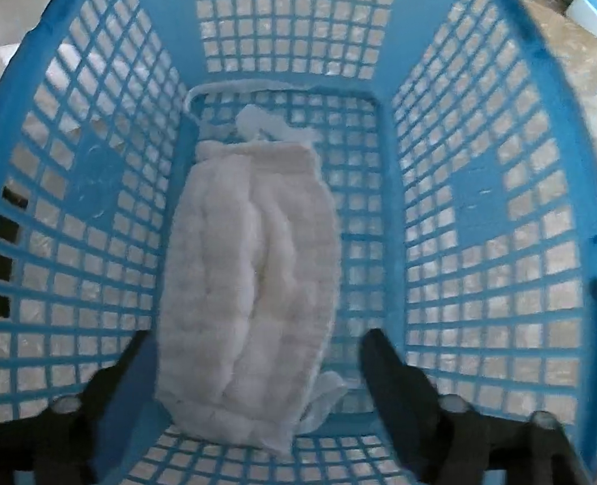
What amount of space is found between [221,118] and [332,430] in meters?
0.194

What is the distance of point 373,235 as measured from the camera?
187 millimetres

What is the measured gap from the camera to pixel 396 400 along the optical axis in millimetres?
77

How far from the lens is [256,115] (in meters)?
0.196

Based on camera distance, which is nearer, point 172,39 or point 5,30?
point 172,39

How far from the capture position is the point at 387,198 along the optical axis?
0.643 feet

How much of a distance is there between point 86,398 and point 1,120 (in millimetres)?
81

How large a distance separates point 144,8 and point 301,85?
10.9 cm

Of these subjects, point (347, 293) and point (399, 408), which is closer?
point (399, 408)

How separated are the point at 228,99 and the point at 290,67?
4.5cm

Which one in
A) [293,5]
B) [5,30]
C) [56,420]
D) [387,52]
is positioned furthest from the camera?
[5,30]

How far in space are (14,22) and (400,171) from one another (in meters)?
0.418

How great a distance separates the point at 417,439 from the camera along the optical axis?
0.063m

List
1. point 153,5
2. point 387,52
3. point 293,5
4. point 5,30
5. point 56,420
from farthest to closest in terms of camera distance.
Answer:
1. point 5,30
2. point 387,52
3. point 293,5
4. point 153,5
5. point 56,420

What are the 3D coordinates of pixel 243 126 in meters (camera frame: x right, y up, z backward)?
(-0.031, 0.068, -0.194)

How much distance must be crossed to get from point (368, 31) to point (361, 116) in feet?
0.180

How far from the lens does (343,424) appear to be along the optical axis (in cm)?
17.2

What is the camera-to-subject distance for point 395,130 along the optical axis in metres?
0.203

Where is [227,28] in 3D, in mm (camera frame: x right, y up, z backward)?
(-37, 122, -168)

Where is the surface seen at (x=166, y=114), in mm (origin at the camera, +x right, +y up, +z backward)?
(-76, 75, -183)

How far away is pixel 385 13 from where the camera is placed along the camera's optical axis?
158 millimetres

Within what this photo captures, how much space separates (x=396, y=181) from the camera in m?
0.197

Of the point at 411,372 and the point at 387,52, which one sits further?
the point at 387,52
